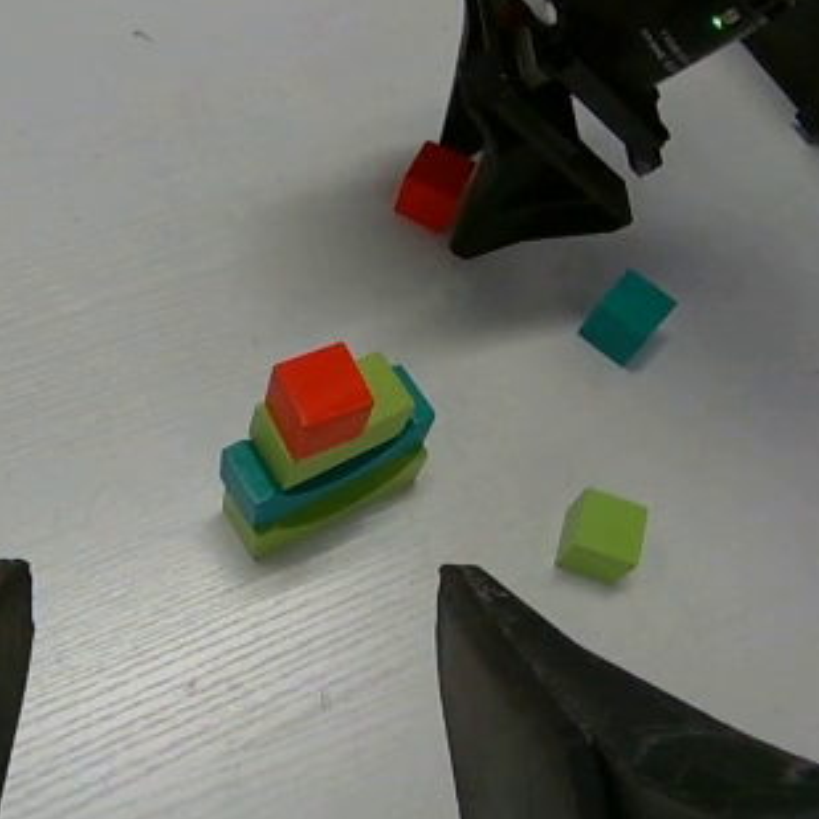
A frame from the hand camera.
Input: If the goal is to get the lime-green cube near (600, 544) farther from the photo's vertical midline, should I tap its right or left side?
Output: Left
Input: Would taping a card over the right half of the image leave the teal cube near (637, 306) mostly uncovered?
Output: No
